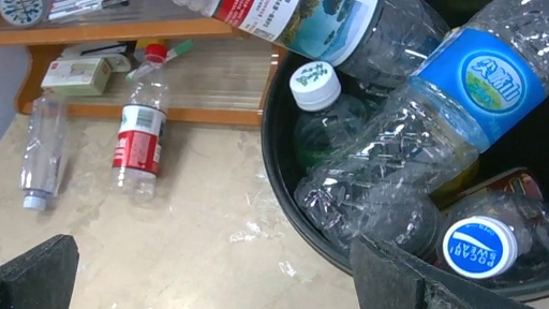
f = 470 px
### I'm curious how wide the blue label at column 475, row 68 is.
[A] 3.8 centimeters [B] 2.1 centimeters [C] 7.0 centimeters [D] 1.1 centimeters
A

